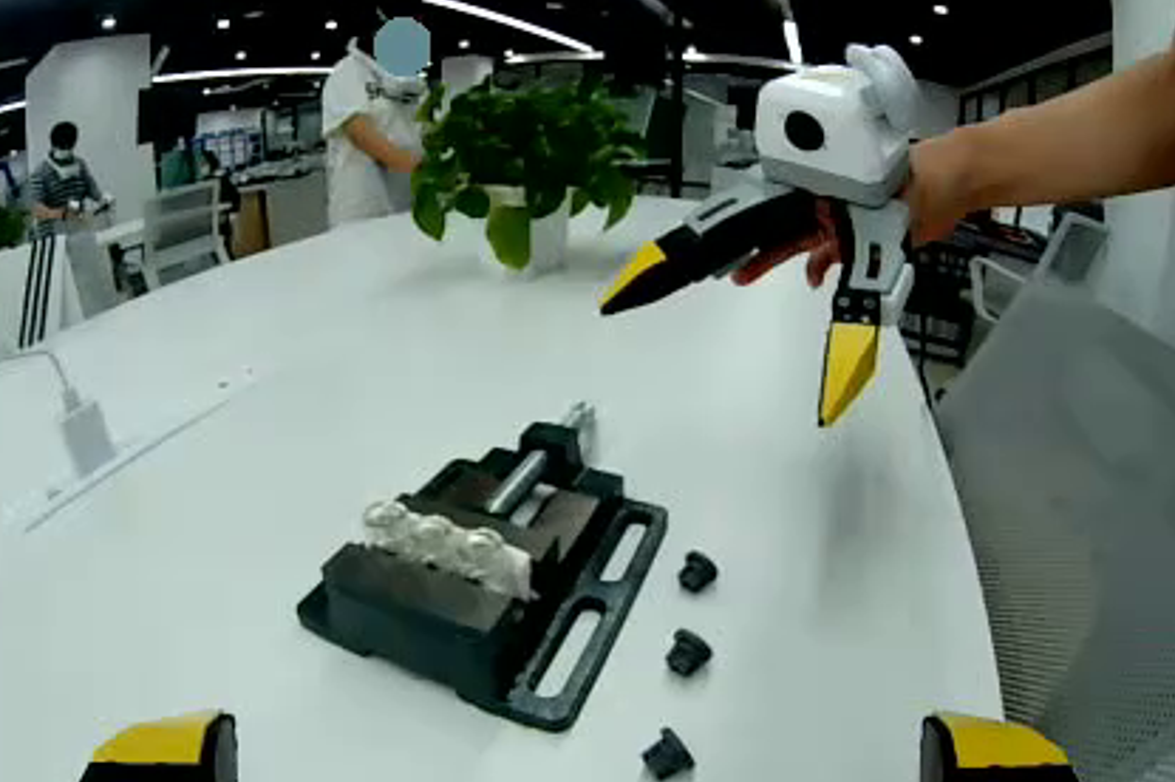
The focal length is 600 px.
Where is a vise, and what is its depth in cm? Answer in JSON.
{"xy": [417, 602], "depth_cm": 20.9}
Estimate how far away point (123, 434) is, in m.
0.402
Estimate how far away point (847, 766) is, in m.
0.190
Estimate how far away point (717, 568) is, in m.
0.276
